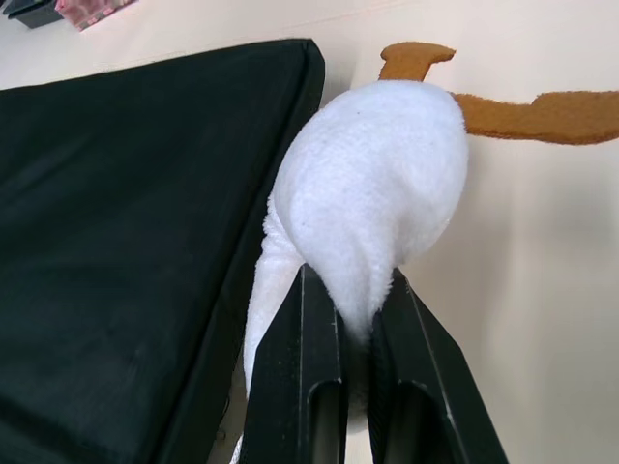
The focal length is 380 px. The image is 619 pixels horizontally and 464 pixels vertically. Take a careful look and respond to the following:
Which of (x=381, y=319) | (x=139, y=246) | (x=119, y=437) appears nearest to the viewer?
(x=381, y=319)

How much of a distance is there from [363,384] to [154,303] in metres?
0.085

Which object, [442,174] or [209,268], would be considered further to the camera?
[209,268]

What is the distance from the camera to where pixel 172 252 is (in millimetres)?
138

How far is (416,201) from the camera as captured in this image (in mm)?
76

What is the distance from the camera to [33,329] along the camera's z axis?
5.59 inches

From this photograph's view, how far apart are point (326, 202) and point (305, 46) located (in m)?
0.145

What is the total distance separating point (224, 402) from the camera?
13.3 centimetres

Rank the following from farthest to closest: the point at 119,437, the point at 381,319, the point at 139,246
the point at 139,246, the point at 119,437, the point at 381,319

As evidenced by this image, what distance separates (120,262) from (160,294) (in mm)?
28

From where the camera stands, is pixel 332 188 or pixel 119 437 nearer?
pixel 332 188

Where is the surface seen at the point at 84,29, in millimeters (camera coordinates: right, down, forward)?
(-303, -269, 506)

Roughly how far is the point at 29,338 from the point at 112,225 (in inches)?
2.02

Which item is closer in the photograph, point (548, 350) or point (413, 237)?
point (413, 237)

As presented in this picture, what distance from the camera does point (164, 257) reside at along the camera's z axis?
0.137 meters

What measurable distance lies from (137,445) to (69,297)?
6.6cm

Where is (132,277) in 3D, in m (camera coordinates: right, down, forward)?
(-0.064, 0.018, 0.137)

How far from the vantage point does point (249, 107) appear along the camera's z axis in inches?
6.86

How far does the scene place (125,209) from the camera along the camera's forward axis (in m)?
0.163

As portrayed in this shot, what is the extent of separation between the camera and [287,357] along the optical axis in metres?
0.061

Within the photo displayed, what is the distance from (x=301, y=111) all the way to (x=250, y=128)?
0.024m

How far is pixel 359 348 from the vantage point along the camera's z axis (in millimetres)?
68

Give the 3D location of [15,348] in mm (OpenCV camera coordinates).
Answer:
(-109, 44, 140)
